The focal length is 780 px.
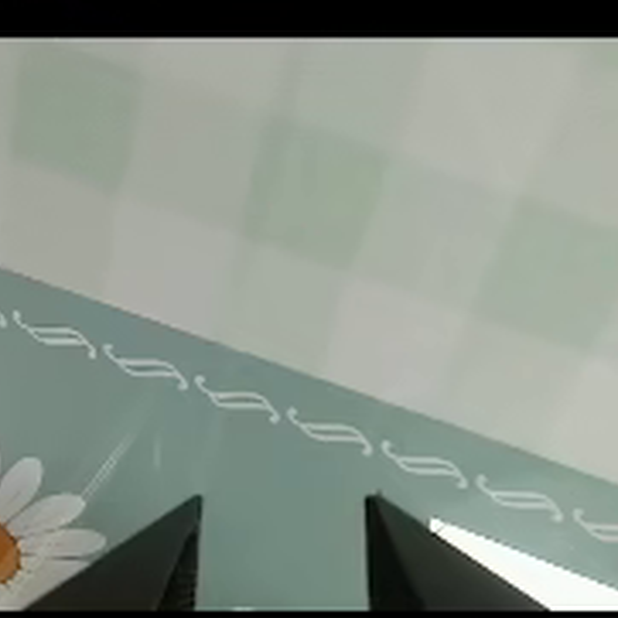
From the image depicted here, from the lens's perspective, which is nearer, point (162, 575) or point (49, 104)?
point (162, 575)

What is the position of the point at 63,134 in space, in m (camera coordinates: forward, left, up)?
(0.263, 0.082, 0.058)

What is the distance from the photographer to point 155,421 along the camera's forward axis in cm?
29.9

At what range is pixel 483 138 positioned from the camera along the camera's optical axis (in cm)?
24.0

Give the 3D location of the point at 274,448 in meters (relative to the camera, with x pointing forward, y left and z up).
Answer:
(0.292, 0.013, -0.053)

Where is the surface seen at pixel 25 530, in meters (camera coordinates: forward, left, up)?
(0.327, 0.122, -0.096)

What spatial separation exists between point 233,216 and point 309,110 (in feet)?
0.141

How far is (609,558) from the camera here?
0.281m

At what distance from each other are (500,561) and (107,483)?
0.157m

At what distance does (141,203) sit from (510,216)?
0.397 feet

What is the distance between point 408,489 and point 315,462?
3.5cm

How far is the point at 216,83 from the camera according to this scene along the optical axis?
0.248 m

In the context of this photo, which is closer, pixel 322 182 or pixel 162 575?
pixel 162 575

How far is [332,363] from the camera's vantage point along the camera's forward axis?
0.277 m

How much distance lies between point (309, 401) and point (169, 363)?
0.054m

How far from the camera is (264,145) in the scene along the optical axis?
0.253m

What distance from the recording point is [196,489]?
30.8cm

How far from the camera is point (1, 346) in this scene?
299 millimetres

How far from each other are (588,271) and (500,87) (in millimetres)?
63

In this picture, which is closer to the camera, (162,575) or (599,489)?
(162,575)

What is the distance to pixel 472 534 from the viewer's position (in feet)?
0.944
